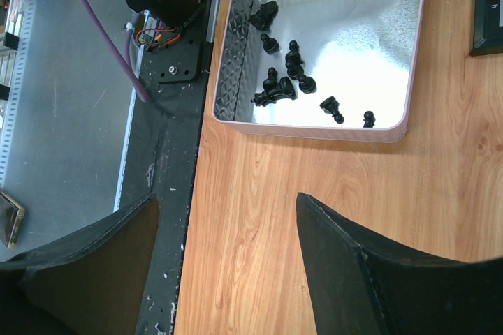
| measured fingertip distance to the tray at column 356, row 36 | 24 cm. |
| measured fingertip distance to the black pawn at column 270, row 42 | 24 cm. |
